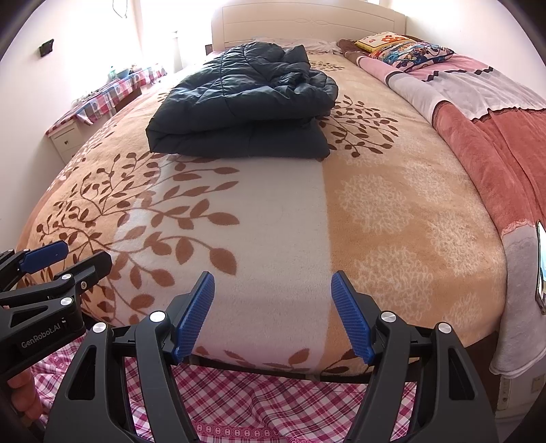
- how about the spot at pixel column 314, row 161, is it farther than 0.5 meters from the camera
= no
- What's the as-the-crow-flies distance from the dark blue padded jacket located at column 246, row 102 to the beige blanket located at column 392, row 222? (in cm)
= 22.4
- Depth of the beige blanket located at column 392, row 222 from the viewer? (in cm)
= 21.9
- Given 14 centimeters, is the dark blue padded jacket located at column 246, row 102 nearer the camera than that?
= no
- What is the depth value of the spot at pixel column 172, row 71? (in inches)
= 100.2
